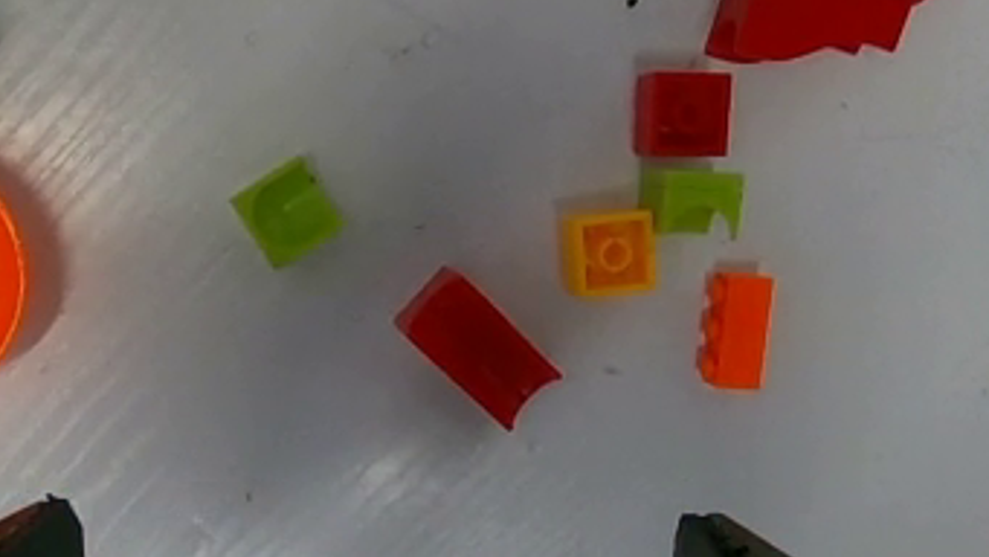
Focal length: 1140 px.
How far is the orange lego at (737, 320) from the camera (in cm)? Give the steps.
Real size ≈ 2.3 cm
Edge pixels: (728, 386), (744, 274)
Size in the image = √((744 − 728)² + (386 − 274)²) = 113 px
Distance = focal length × real size / size in the image = 1140 × 2.3 / 113 = 23.2 cm
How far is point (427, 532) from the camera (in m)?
0.242
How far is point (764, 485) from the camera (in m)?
0.251
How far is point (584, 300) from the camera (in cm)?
23.5
